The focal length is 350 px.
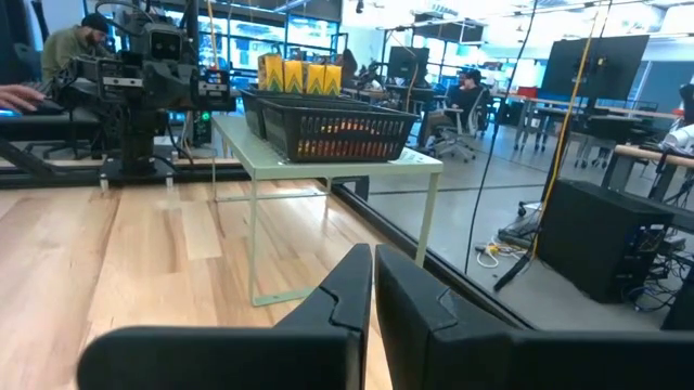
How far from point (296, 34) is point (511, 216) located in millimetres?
3230

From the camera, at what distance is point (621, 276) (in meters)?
1.984

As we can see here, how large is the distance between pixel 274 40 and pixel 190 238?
428.8 centimetres

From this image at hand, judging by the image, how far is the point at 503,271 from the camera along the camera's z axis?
88.72 inches

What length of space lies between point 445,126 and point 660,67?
240.4 cm

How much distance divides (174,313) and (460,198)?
3.551m

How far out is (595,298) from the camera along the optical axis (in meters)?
2.031

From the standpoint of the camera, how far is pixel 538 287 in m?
2.093

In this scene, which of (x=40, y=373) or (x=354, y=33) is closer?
(x=40, y=373)

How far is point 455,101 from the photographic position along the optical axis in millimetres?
4795

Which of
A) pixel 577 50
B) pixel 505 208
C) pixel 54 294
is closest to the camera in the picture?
pixel 54 294

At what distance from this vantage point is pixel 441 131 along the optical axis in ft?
17.724

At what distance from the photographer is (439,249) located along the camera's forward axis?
2.466 m

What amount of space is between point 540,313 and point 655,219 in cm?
81.7

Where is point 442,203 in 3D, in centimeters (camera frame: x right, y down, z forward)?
(96.5, 5.0, 342.2)

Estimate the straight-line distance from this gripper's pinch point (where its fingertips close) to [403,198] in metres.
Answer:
3.391

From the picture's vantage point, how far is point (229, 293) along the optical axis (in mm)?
388

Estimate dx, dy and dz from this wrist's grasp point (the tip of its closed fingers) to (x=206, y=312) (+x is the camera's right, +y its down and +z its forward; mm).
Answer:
(-150, 98, 245)

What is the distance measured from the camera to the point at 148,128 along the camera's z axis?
0.640 m

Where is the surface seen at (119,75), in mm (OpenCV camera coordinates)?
(-324, -178, 503)

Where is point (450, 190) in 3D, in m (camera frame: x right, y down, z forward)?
(1.179, -0.087, 3.880)

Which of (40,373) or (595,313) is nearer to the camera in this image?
(40,373)

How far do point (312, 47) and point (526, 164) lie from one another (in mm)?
3429

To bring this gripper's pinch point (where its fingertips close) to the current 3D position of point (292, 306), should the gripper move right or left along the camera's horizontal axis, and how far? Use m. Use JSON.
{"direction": "left", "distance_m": 0.066}

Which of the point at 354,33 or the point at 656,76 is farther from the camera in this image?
the point at 354,33

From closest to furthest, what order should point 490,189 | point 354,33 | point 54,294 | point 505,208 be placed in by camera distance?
point 54,294, point 505,208, point 490,189, point 354,33

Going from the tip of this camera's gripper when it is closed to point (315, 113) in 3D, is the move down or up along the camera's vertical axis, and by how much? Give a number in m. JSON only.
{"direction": "up", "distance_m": 0.097}
